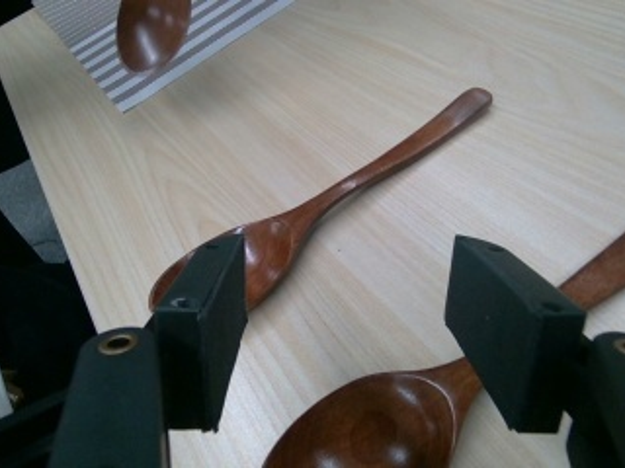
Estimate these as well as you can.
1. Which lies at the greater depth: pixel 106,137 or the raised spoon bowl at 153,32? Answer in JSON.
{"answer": "pixel 106,137"}
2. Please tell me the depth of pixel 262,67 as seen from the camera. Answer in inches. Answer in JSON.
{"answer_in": 11.2}
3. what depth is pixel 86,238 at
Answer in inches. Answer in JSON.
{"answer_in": 9.1}
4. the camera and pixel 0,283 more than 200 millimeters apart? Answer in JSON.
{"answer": true}
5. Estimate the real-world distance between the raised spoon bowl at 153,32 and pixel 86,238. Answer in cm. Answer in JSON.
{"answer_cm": 12.6}
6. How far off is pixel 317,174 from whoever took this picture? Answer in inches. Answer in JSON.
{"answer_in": 8.5}
